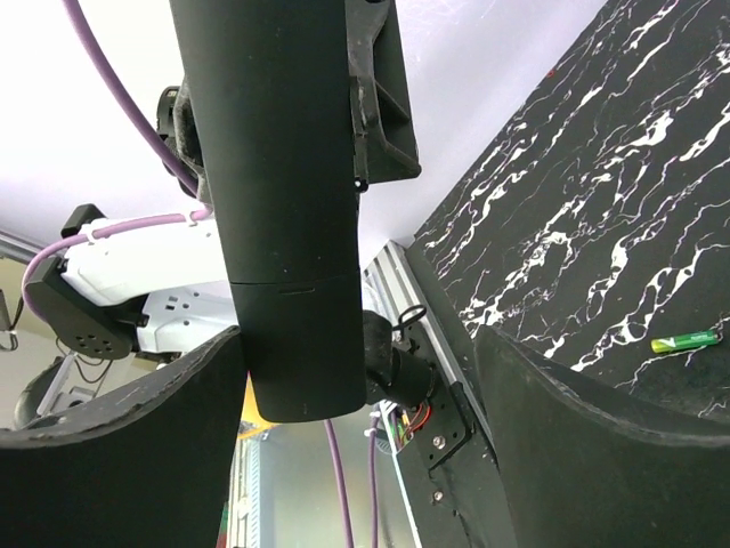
The gripper tips — how far from the green-tipped battery seen at column 700, row 339 in cm?
31.0 cm.
